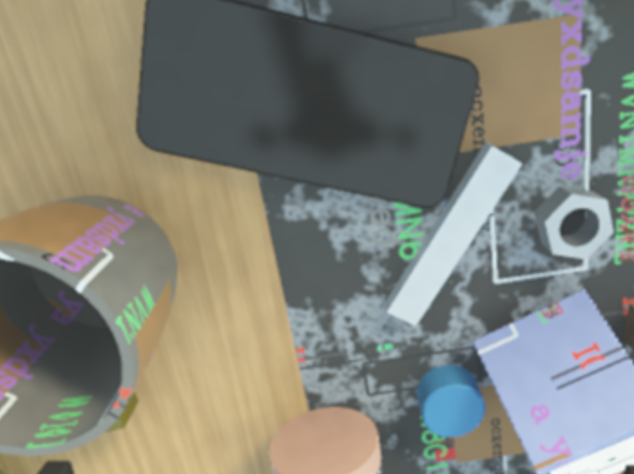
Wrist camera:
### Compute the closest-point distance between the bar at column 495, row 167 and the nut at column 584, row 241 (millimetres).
around 25 mm

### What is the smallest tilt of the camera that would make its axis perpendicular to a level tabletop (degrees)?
around 20°

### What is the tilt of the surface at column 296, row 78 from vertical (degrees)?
around 90°

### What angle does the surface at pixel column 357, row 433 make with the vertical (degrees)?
around 0°

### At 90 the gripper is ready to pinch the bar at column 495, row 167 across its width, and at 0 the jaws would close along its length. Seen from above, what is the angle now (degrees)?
around 62°

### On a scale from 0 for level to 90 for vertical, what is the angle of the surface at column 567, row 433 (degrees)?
around 55°

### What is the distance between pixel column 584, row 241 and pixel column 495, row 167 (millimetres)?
around 63 mm

